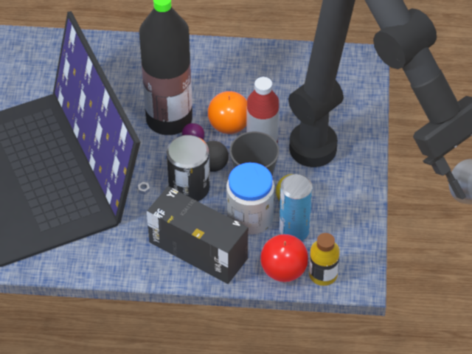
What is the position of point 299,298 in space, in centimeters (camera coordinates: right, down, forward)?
(10.8, 20.7, 255.1)

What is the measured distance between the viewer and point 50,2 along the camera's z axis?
13.829ft

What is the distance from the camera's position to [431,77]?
2308mm

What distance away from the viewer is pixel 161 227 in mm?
2561

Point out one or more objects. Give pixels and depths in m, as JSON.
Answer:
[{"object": "jar", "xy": [251, 197], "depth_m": 2.549}, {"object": "can", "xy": [296, 206], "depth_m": 2.538}]

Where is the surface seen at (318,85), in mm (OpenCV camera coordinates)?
(142, -157, 2565)

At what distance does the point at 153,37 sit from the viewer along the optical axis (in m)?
2.590

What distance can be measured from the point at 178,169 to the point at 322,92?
28.4cm

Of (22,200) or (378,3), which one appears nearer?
(378,3)

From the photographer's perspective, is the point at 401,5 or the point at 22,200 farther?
the point at 22,200

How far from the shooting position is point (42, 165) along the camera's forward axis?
271.6cm

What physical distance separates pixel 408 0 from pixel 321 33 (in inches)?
71.33

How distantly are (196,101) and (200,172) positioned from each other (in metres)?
0.253

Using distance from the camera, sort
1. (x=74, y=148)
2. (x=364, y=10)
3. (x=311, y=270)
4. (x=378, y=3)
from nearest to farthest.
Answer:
(x=378, y=3) → (x=311, y=270) → (x=74, y=148) → (x=364, y=10)

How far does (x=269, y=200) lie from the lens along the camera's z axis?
2.578 m

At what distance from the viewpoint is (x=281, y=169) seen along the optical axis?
2726 millimetres

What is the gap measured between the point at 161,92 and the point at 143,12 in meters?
1.542

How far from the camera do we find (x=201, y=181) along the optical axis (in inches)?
103.76
